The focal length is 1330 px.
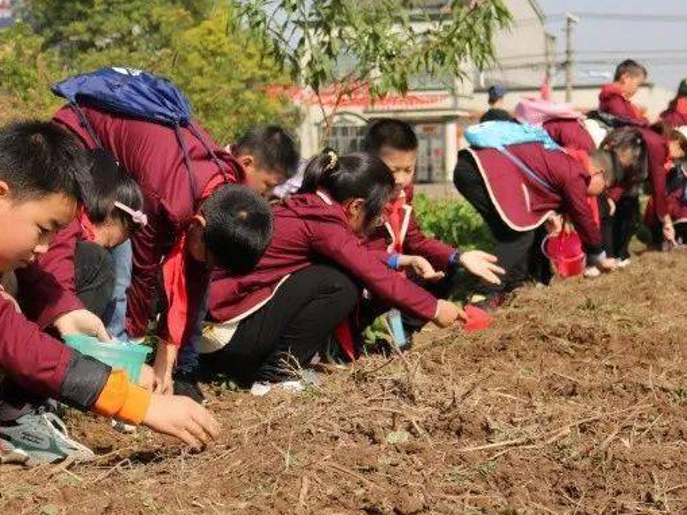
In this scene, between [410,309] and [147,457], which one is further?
[410,309]

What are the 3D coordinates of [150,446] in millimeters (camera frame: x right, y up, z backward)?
(-645, -632, -4477)

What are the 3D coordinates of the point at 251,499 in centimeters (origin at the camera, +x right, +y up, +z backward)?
(-23, -61, -341)

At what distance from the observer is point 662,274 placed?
9.78m

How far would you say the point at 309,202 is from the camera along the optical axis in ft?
19.8

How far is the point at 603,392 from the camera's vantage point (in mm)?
4537

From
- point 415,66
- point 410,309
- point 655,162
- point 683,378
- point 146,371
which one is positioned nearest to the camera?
point 146,371

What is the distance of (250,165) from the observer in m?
6.32

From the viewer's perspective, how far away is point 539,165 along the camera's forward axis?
9.34m

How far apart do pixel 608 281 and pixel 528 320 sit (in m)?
3.12

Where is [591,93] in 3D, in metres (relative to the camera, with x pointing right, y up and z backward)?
(10.24, 6.77, -55.01)

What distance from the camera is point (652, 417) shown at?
406 centimetres

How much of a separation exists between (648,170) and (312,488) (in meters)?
9.58

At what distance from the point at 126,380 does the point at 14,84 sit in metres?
7.88

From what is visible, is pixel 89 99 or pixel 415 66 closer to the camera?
pixel 89 99

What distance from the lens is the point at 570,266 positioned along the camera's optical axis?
32.4 feet

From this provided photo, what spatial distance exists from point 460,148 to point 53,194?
5.99 meters

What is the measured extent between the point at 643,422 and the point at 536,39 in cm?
6441

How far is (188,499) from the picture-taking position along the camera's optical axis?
3443 mm

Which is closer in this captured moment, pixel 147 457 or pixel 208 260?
pixel 147 457

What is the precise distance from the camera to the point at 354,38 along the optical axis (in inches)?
370

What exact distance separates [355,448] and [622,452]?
732 millimetres

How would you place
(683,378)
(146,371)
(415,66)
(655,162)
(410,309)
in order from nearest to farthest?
1. (146,371)
2. (683,378)
3. (410,309)
4. (415,66)
5. (655,162)
